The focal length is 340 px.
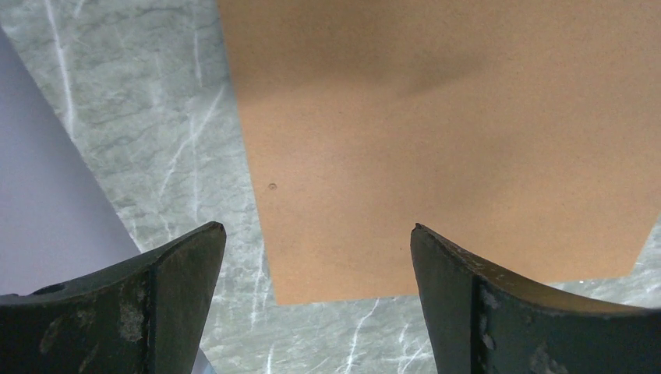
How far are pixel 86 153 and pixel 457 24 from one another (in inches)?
9.59

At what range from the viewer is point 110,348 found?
0.236 ft

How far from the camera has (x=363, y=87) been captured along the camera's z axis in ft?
0.67

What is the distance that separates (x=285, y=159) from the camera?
8.86 inches

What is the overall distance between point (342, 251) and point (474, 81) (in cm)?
15.2

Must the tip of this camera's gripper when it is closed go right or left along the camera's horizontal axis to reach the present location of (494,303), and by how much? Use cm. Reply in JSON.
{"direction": "right", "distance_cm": 4.3}

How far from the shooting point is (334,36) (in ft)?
0.62

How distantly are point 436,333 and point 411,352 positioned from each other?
0.832ft

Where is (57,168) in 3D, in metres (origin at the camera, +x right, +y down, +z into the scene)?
(-0.179, -0.013, 0.218)

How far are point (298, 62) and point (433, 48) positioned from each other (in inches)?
3.09

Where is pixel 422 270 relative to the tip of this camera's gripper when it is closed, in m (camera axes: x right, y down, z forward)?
(0.042, 0.014, -0.019)

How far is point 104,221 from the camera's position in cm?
24.2

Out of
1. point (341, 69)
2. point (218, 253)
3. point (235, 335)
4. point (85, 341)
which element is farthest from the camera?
point (235, 335)

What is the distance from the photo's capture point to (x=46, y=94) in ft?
0.65

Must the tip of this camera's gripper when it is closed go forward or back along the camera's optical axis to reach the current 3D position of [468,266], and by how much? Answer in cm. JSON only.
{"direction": "back", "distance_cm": 5.6}

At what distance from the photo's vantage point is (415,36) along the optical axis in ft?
0.63

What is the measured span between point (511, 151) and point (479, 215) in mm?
53

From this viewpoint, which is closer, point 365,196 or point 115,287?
point 115,287

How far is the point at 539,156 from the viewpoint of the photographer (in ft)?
0.76

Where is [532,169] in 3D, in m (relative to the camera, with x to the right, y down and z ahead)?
(0.144, -0.014, 0.236)

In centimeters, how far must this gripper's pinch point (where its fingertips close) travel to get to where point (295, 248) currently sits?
11.8

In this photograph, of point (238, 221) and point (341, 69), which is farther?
point (238, 221)

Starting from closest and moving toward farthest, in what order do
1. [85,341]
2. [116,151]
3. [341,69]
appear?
[85,341] < [341,69] < [116,151]

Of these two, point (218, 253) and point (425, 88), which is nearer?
point (218, 253)

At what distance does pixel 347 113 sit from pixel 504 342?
0.17 m

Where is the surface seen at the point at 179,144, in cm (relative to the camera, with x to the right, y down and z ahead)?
(-9.7, -2.9, 21.8)

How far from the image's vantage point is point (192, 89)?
0.659ft
